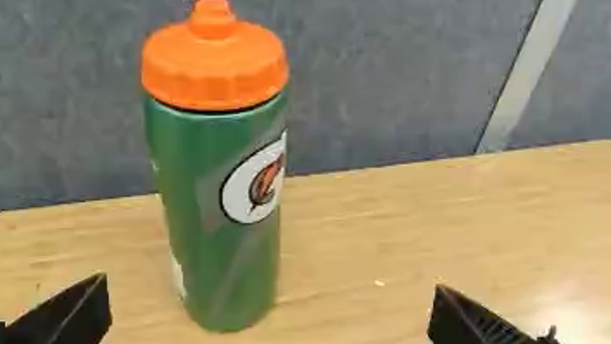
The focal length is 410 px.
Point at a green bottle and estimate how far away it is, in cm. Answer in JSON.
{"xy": [213, 68], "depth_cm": 17.4}
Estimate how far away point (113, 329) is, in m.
0.302
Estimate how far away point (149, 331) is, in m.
0.302
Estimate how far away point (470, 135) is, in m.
0.492
